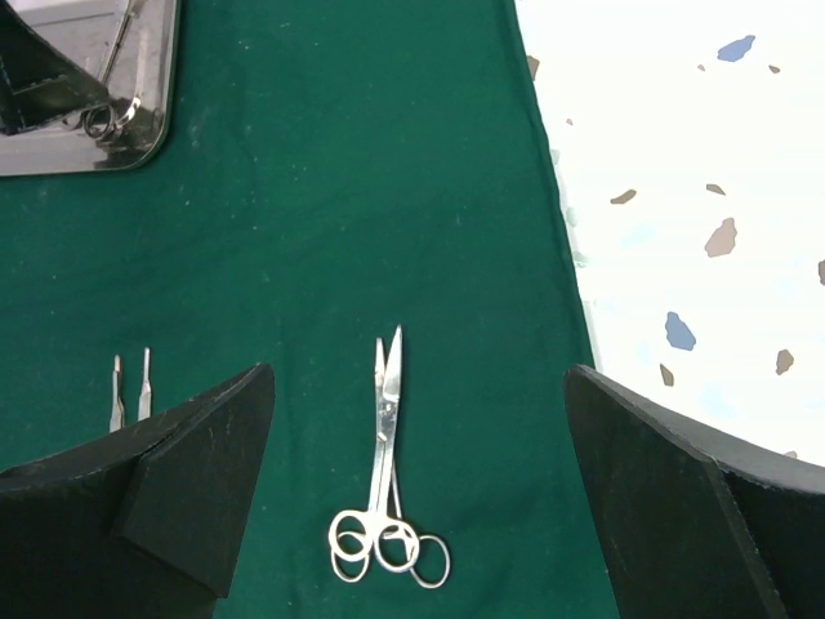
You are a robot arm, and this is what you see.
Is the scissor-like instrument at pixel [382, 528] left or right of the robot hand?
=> Left, as far as I can tell.
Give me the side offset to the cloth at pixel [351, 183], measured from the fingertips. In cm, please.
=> Should be 4.4 centimetres left.
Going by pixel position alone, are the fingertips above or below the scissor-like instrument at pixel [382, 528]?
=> The fingertips appear above the scissor-like instrument at pixel [382, 528] in the picture.
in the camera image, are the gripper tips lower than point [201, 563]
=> No.
